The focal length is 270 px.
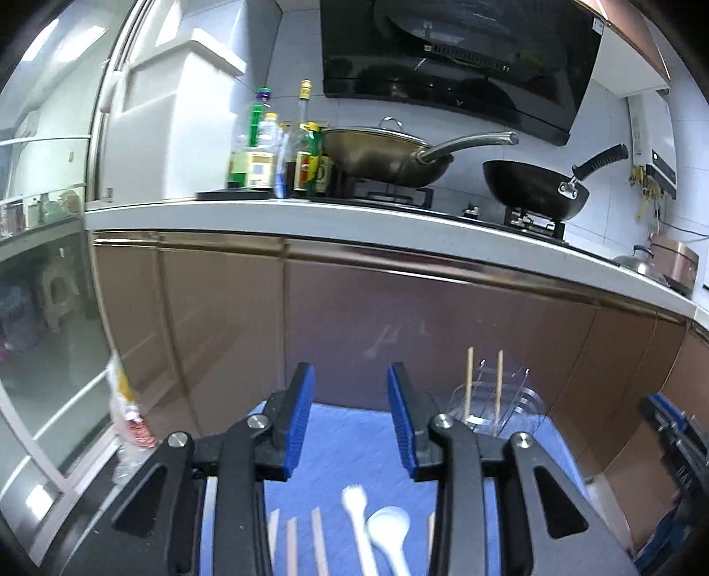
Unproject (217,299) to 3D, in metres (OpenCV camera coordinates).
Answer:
(-0.228, 0.002, 0.427)

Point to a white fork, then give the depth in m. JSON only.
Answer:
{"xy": [356, 519], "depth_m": 0.264}

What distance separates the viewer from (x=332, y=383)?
1.504 feet

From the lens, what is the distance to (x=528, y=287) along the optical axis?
0.355 metres

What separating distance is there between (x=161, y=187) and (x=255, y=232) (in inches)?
8.53

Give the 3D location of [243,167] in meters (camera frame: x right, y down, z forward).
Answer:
(-0.239, -0.291, 0.523)

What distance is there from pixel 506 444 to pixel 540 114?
1.034 metres

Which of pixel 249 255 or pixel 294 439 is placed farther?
pixel 249 255

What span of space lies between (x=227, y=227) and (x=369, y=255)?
217 mm

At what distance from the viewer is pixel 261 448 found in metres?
0.066

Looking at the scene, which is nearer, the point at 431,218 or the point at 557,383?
the point at 431,218

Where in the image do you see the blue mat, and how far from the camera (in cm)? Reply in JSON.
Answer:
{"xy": [350, 443], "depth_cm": 39.2}

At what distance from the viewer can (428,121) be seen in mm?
748

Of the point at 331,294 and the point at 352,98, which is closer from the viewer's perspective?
the point at 331,294

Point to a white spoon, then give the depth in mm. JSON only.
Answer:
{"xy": [390, 531], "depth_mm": 238}

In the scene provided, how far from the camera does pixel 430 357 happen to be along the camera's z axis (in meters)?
0.418

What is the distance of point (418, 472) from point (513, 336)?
409 mm

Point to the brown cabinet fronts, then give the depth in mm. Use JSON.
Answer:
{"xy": [354, 319], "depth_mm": 408}

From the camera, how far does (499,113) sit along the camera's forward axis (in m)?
0.646

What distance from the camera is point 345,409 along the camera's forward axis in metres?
0.464

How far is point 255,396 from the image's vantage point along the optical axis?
1.630ft
